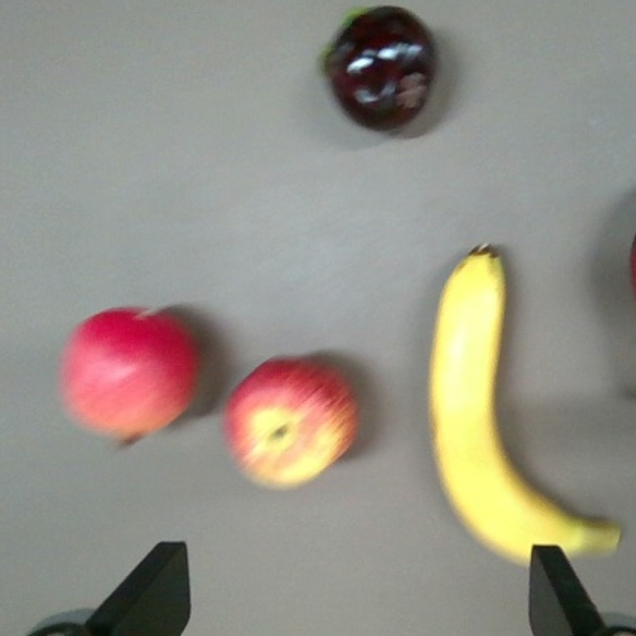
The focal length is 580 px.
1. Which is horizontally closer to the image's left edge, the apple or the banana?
the apple
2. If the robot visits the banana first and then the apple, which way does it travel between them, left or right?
left
